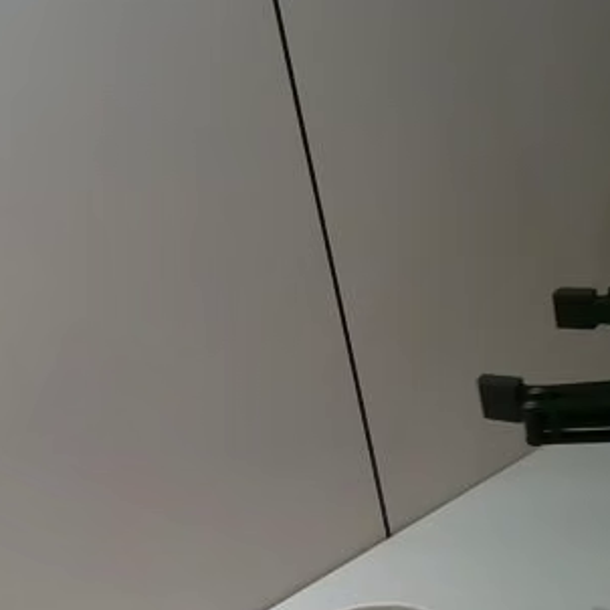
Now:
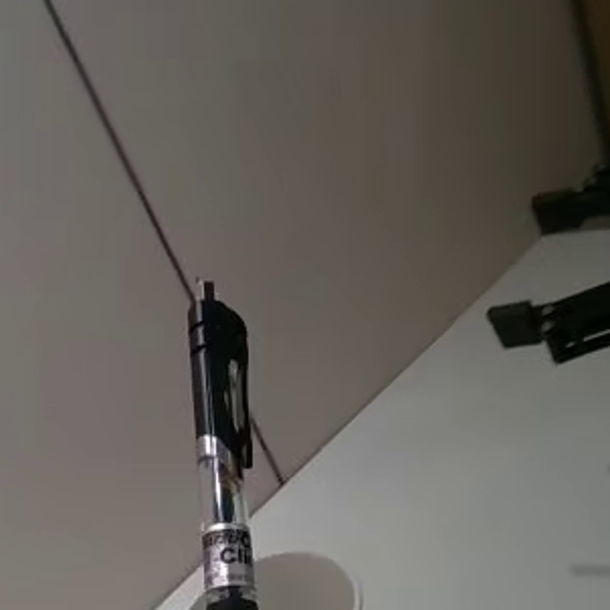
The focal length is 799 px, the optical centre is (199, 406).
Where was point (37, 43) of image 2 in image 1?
[245, 83]
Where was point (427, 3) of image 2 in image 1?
out of view
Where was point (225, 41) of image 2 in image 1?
[417, 111]
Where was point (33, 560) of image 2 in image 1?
[130, 565]
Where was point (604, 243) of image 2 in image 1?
out of view
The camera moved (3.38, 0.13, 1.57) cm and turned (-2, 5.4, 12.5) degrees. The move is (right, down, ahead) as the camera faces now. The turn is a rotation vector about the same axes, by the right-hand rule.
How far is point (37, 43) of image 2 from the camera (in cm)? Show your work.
In image 1: (245, 83)
Lens distortion: small
Corrected for the turn = (245, 83) rotated by (2, -5.4, -12.5) degrees = (95, 55)
Parallax in x = 95 - 37 = 58 px
Pixels from centre = 95 - 199 = -104 px
Depth = (focal length * move right - pixels from centre * move ahead) / parallax = (799 * 3.38 - (-104) * 1.57) / 58 = (2700.62 - (-163.28)) / 58 = 2863.9 / 58 = 49.4 cm
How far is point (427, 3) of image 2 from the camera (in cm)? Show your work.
In image 1: out of view, so can't triangulate
Estimated depth: about 67.4 cm
